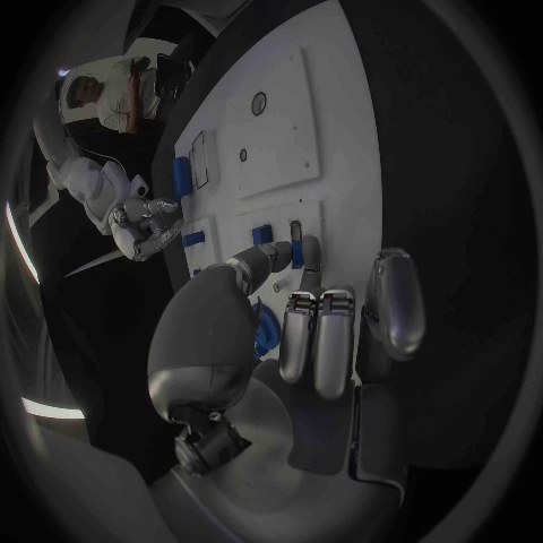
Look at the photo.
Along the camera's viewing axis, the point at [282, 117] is 127 millimetres out.
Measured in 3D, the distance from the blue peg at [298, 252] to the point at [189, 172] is 269 millimetres.
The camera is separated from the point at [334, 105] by 104 millimetres.
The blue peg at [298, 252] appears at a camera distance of 143 millimetres.
